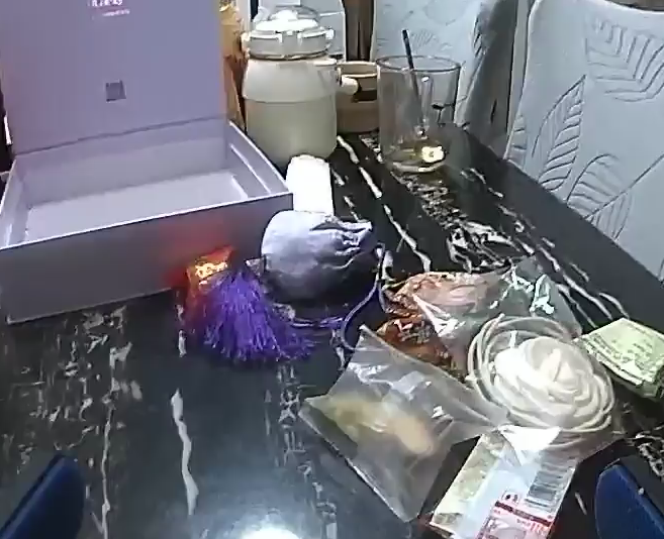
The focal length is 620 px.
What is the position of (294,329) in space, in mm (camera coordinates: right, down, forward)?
(-23, 38, 388)

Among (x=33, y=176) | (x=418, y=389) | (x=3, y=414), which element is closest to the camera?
(x=418, y=389)

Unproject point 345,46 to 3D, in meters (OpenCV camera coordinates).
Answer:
(0.023, -0.399, 1.064)

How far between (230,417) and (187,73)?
389mm

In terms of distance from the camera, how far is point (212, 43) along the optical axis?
0.583 m

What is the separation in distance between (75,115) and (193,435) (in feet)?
1.269

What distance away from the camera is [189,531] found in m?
0.260

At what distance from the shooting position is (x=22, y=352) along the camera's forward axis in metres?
0.372

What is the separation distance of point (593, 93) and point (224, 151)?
1.299 ft

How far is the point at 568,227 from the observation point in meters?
0.528

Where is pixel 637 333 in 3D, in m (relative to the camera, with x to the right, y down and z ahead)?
(0.191, 0.040, 0.354)

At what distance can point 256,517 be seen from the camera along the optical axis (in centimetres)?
26.8

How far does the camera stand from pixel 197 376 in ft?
1.168

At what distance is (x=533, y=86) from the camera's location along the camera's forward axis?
2.199 feet

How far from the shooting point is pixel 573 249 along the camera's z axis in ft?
1.609

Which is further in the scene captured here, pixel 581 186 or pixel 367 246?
pixel 581 186

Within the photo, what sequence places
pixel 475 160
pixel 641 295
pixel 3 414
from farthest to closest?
pixel 475 160, pixel 641 295, pixel 3 414

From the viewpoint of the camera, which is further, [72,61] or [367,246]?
[72,61]

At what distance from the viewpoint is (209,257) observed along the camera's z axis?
0.421m

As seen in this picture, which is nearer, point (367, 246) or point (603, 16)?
point (367, 246)

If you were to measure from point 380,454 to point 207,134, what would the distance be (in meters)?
0.428

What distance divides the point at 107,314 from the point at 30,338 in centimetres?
5.8

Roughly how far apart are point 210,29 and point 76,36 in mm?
134
